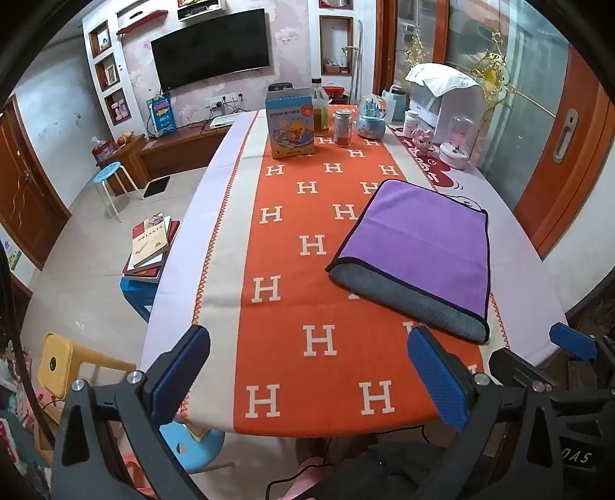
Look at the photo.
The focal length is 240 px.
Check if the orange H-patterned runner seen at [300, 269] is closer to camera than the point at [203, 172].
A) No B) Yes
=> B)
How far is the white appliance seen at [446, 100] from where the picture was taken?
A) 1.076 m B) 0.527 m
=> B)
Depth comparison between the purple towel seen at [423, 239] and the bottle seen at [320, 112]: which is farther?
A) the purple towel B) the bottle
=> B)
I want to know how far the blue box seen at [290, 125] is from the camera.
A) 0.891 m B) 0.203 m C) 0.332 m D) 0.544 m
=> D)
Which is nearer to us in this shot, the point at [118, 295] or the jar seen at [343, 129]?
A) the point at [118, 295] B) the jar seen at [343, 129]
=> B)
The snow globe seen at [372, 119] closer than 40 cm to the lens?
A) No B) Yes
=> A)
